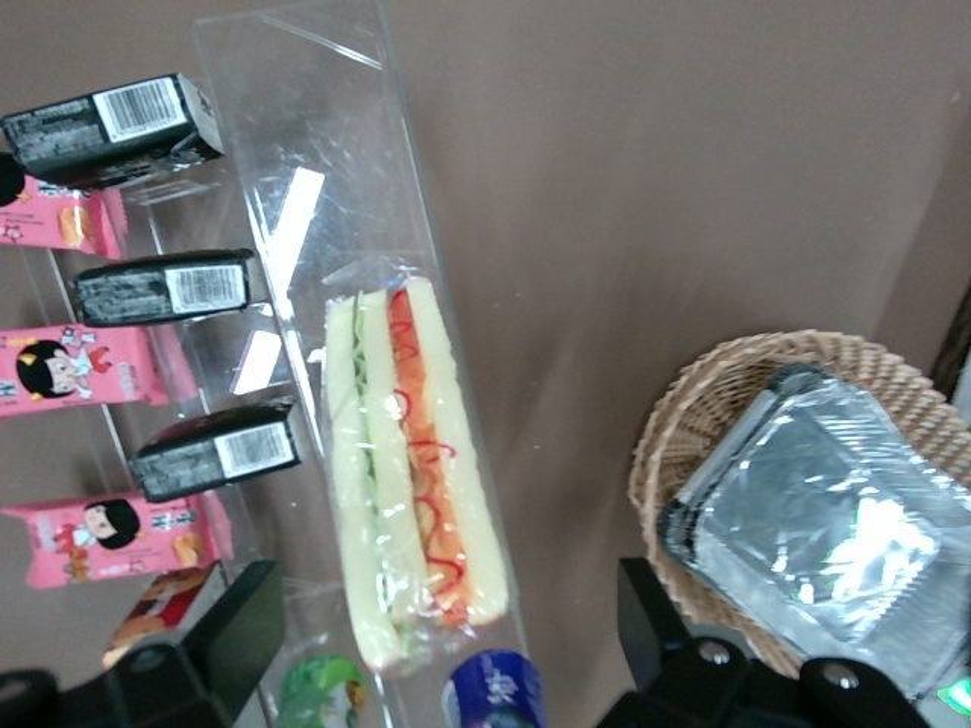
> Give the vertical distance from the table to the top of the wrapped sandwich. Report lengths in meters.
0.255 m
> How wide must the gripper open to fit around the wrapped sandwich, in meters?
0.051 m
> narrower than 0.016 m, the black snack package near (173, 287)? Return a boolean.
false
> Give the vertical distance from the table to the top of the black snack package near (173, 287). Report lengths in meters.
0.144 m
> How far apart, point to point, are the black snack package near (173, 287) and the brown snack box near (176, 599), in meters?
0.207 m
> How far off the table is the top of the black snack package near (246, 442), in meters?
0.143 m
